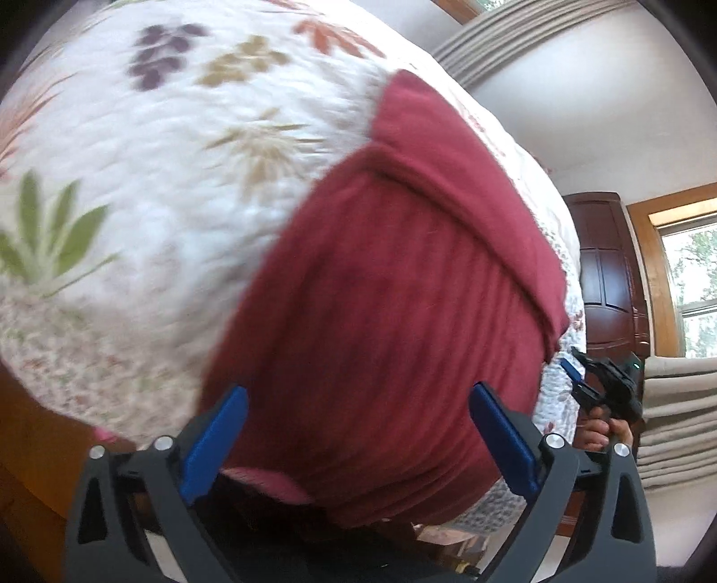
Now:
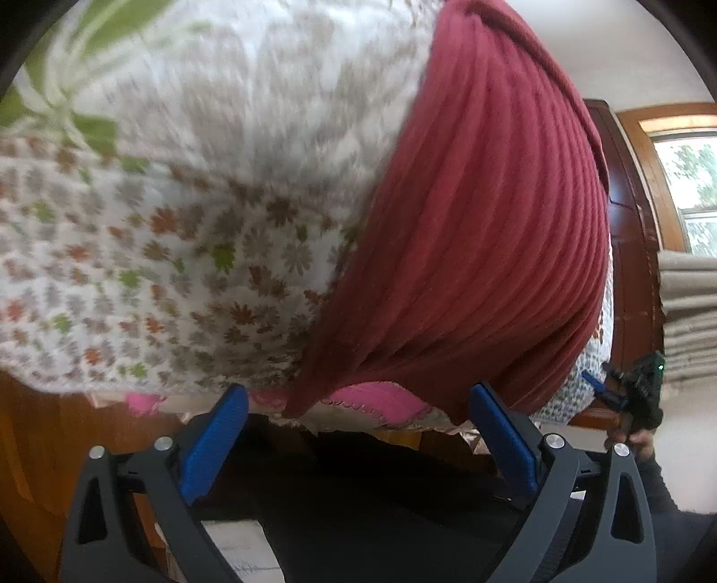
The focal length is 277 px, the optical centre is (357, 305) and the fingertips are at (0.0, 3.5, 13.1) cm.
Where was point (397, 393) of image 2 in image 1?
[285, 482]
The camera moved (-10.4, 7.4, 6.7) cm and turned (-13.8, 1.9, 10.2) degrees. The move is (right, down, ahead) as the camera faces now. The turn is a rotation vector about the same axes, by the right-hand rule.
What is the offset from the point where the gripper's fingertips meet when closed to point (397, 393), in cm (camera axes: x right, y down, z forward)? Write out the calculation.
Same point in image 1: (285, 482)
Lens distortion: too large to triangulate
Estimated depth ≈ 24.7 cm
Right of the camera ≈ 3.7 cm
Down from the camera ≈ 8.2 cm
From the fingertips = (right, down, depth) - fingertips = (3.7, 8.2, 24.7) - (0.0, 3.5, 13.1) = (3.7, 4.7, 11.6) cm
If I closed now, would that point be between the fingertips? no
